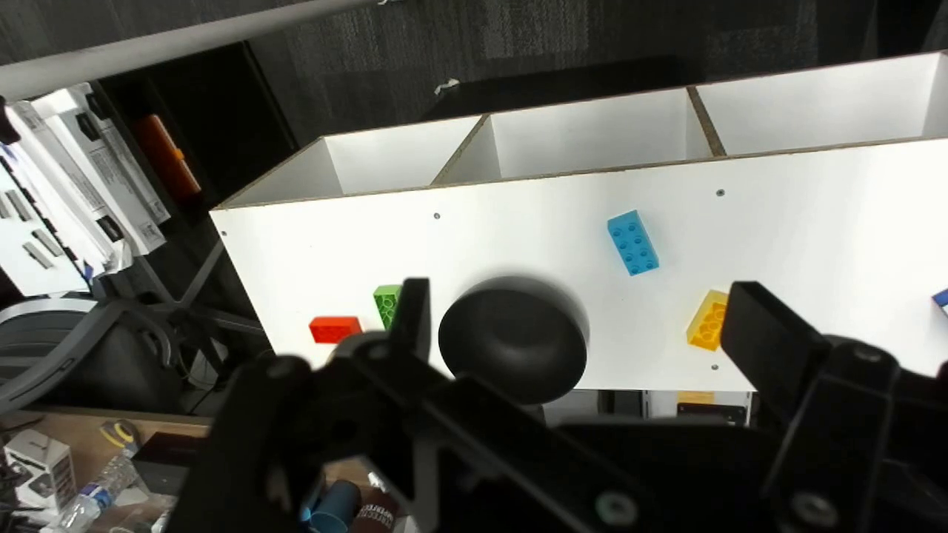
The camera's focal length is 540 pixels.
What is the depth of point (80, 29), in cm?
154.3
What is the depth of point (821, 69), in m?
0.68
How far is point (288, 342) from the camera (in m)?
0.80
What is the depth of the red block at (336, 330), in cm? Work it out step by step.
Physical size ≈ 7.3 cm
Edge pixels: (310, 330), (361, 330)
Apparent size = 361 - 310 = 51 px
Depth = focal length * physical size / apparent size = 540 * 7.3 / 51 = 77.3 cm
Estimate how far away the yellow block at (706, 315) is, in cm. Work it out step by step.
Physical size ≈ 6.4 cm
Edge pixels: (701, 347), (711, 290)
Apparent size = sqrt((711 - 701)^2 + (347 - 290)^2) = 58 px
Depth = focal length * physical size / apparent size = 540 * 6.4 / 58 = 59.6 cm
